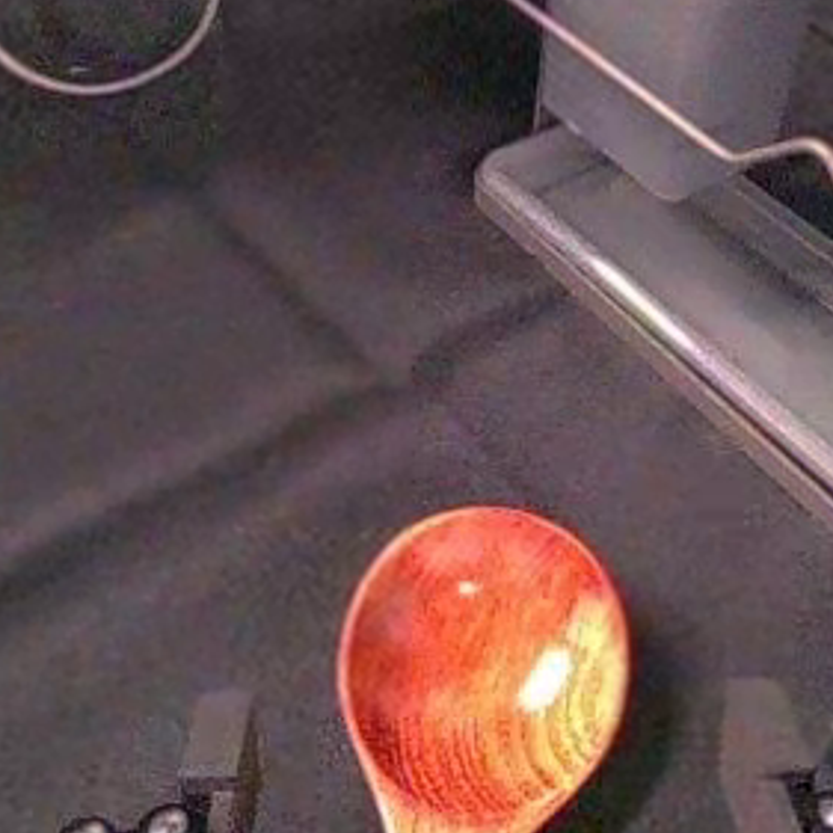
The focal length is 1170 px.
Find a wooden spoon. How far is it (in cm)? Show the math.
Position in the image: (487, 632)
Edges: (359, 754), (622, 706)
Span in the image = sqrt((622 - 359)**2 + (754 - 706)**2) = 267 px
True span ~ 5.5 cm
Depth = focal length * true span / span in the image = 1170 * 5.5 / 267 = 24.1 cm
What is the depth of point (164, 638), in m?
0.28
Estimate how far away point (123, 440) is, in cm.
32.1
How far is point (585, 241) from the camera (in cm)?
34.6
